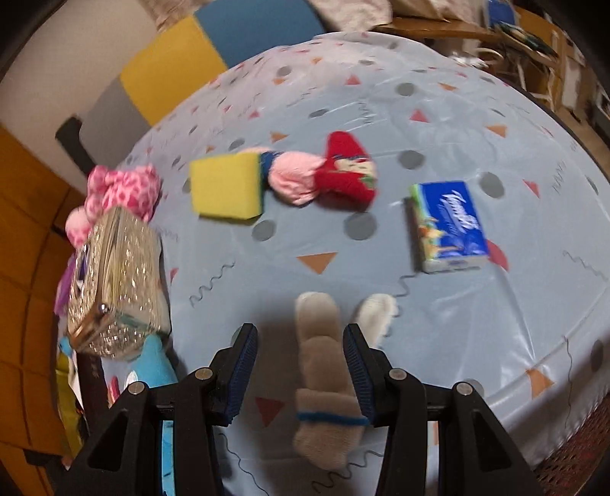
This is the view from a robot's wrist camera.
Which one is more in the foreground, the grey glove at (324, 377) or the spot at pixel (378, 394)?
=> spot at pixel (378, 394)
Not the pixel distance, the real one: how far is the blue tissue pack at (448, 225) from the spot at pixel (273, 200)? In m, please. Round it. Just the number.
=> 0.19
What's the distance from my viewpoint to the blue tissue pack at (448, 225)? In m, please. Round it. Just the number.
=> 0.15
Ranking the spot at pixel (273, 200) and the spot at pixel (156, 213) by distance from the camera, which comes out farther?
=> spot at pixel (156, 213)
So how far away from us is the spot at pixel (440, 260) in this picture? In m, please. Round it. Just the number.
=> 0.14
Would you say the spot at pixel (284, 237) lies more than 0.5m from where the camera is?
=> No.
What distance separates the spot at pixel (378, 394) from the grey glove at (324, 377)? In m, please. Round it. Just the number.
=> 0.08
